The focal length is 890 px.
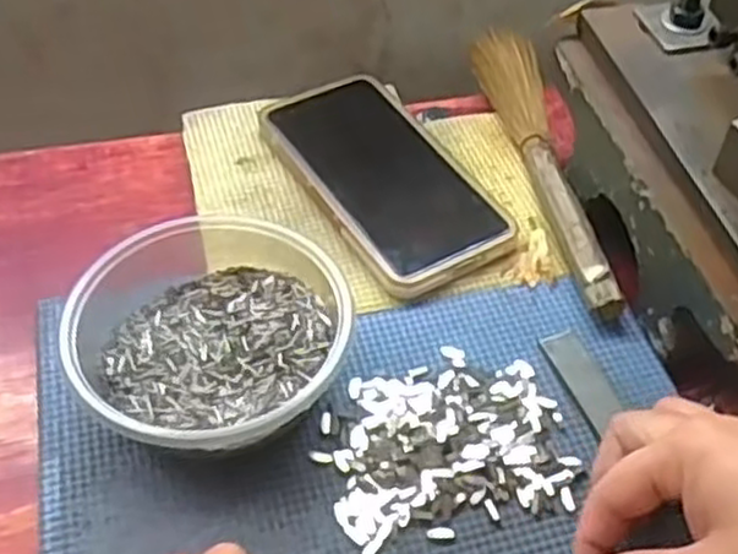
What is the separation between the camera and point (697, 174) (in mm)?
379

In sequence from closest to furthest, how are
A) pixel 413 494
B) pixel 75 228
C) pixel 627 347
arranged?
pixel 413 494 → pixel 627 347 → pixel 75 228

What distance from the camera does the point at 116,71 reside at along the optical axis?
690 mm

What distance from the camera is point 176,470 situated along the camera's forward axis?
1.210ft

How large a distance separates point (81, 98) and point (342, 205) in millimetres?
332

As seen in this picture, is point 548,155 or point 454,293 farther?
point 548,155

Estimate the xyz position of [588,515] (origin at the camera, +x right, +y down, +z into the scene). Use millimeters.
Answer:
(81, 88, 326)

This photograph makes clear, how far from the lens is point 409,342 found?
16.28 inches

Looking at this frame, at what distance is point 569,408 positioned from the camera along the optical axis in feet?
1.275

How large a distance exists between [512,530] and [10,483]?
207mm

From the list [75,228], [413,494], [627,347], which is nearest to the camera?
[413,494]

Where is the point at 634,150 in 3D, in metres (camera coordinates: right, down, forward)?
(0.124, -0.059, 0.408)

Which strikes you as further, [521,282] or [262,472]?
[521,282]

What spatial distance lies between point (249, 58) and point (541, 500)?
455mm

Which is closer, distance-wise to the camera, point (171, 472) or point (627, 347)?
point (171, 472)

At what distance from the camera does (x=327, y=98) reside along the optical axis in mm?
521

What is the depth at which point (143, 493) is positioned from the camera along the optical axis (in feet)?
1.192

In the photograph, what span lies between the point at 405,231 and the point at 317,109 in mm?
107

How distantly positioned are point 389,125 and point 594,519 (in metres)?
0.264

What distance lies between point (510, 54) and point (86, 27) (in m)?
0.322

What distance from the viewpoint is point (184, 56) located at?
699 millimetres

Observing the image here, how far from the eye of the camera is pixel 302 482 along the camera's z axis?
36.5 centimetres

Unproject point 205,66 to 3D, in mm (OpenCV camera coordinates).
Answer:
(-128, -164, 701)
